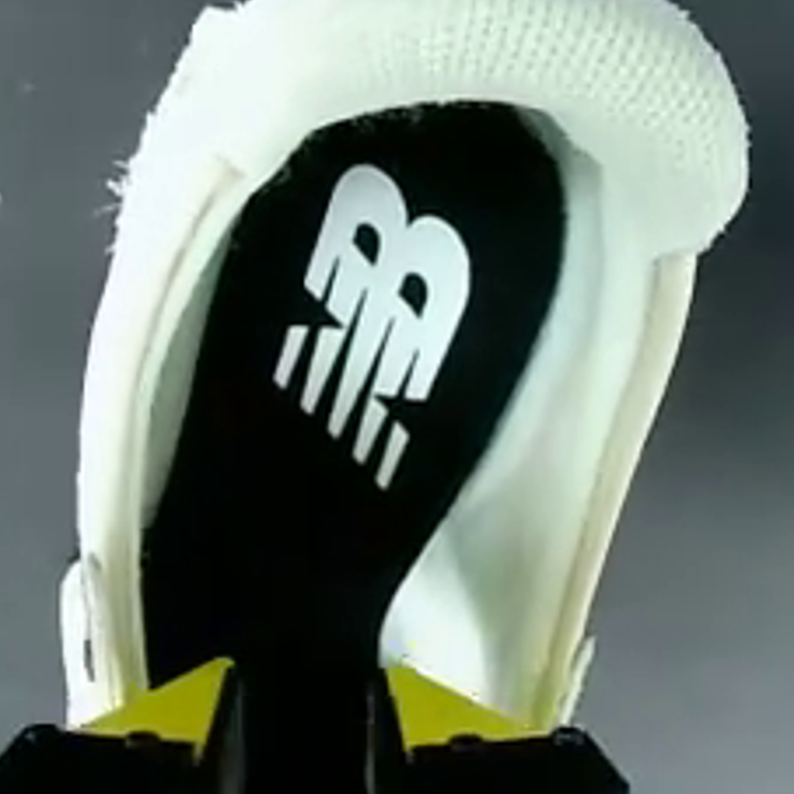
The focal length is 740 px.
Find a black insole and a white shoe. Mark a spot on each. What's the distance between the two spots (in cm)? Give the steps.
Black insole: pixel (393, 267), depth ~ 12.8 cm
White shoe: pixel (431, 180), depth ~ 12.1 cm
Difference in the image plane ~ 1.5 cm
Depth difference = 12.8 - 12.1 = 0.7 cm
Distance = sqrt(difference in the image plane**2 + depth difference**2) = sqrt(1.5**2 + 0.7**2) = 1.7 cm
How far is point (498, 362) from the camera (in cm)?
13.4
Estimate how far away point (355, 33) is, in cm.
6.5
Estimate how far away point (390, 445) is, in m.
0.143
